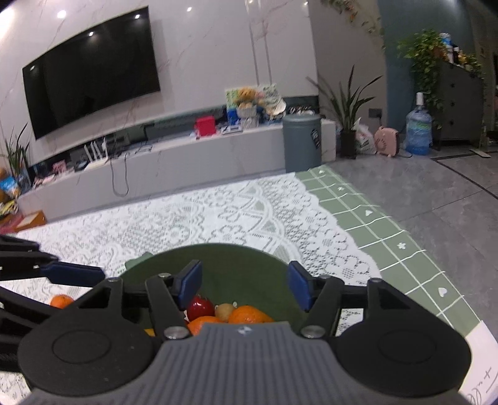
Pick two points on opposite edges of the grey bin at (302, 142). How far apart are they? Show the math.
Physical span: about 23.9 cm
Edge pixels: (283, 143), (321, 142)
Apparent span = sqrt((321 - 283)^2 + (143 - 142)^2) = 38 px
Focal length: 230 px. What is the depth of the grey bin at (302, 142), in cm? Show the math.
Distance from the camera = focal length * physical span / apparent span = 230 * 23.9 / 38 = 144.7 cm
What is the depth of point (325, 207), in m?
0.412
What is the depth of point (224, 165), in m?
1.591
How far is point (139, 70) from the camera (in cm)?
131.0
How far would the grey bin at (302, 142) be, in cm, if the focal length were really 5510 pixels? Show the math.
Distance from the camera = focal length * physical span / apparent span = 5510 * 23.9 / 38 = 3465.5 cm
